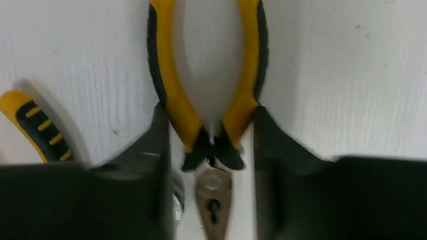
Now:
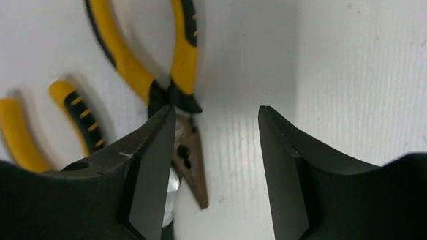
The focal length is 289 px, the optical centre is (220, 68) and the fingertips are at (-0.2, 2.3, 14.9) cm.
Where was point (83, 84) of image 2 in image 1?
[43, 92]
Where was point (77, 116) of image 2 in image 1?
[33, 129]
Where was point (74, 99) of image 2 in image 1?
[31, 109]
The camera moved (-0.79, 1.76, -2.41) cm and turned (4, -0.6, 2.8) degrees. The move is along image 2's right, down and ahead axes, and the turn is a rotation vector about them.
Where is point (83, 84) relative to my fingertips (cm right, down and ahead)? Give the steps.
Same point in image 1: (43, 92)
Lens distortion: small
Corrected for the turn = (43, 92) rotated by (-4, 0.6, -2.8) degrees = (47, 121)
Disparity in y = 121 - 84 = 37 px
Pixels from centre = 121 - 68 = 53 px
Depth = (focal length · move down - pixels from centre · move ahead) / disparity = (289 · 1.76 - 53 · (-2.41)) / 37 = (508.64 - (-127.73)) / 37 = 636.37 / 37 = 17.2 cm
Right of the camera = (x - centre x) · depth / focal length = (83 - 220) · 17.2 / 289 = -8.2 cm
Down from the camera = (y - centre y) · depth / focal length = (84 - 68) · 17.2 / 289 = 1.0 cm
From the fingertips = (right, down, depth) - fingertips = (-8.2, 1.0, 17.2) - (-0.2, 2.3, 14.9) = (-8.0, -1.3, 2.3) cm
Would the fingertips close on that exact spot? no
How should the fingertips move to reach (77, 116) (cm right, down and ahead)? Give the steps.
Same point in image 1: (33, 129)
Lens distortion: small
Corrected for the turn = (33, 129) rotated by (-4, 0.6, -2.8) degrees = (38, 159)
Disparity in y = 159 - 116 = 43 px
Pixels from centre = 159 - 68 = 91 px
Depth = (focal length · move down - pixels from centre · move ahead) / disparity = (289 · 1.76 - 91 · (-2.41)) / 43 = (508.64 - (-219.31)) / 43 = 727.95 / 43 = 16.9 cm
Right of the camera = (x - centre x) · depth / focal length = (77 - 220) · 16.9 / 289 = -8.4 cm
Down from the camera = (y - centre y) · depth / focal length = (116 - 68) · 16.9 / 289 = 2.8 cm
From the fingertips = (right, down, depth) - fingertips = (-8.4, 2.8, 16.9) - (-0.2, 2.3, 14.9) = (-8.2, 0.5, 2.0) cm
Would the fingertips close on that exact spot? no
